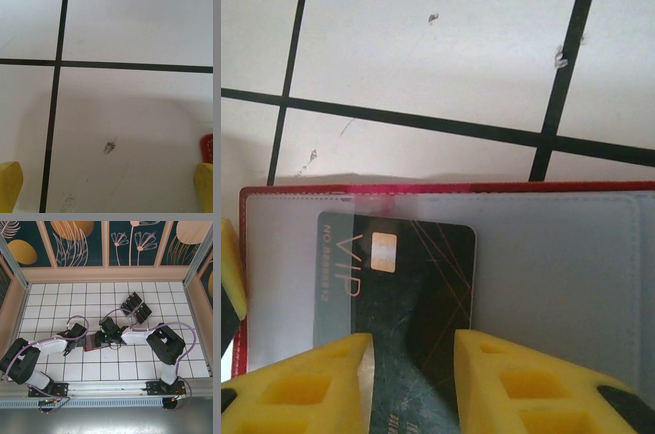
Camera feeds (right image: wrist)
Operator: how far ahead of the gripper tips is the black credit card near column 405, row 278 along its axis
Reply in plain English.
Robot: The fingertips would draw level with the black credit card near column 405, row 278 after a forward move of 0.8 in.
